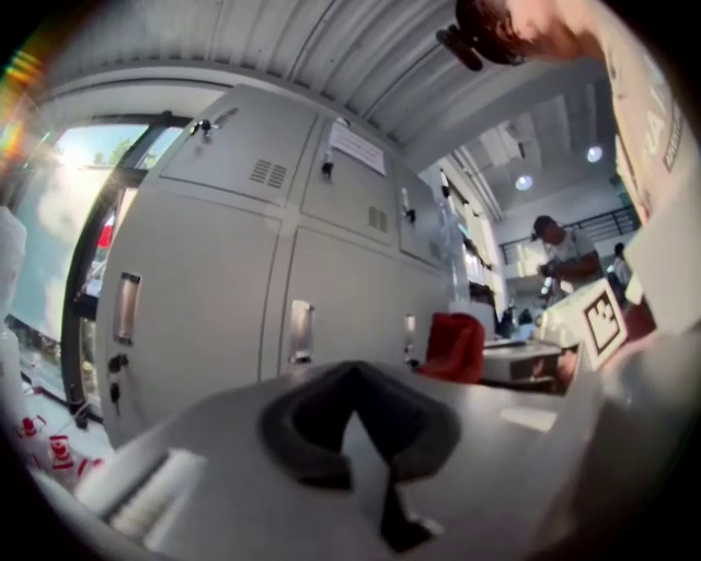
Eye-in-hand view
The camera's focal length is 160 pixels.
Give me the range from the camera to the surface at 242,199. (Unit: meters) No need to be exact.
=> Estimated at 0.25 meters.
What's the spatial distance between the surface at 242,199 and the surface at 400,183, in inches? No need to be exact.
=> Estimated: 21 inches.
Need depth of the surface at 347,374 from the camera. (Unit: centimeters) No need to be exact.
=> The depth is 10 centimeters.
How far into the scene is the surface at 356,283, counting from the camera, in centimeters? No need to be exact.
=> Close to 36 centimeters.
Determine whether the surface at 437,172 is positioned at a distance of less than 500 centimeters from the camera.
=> yes
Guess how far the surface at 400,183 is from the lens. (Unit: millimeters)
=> About 555 millimeters.
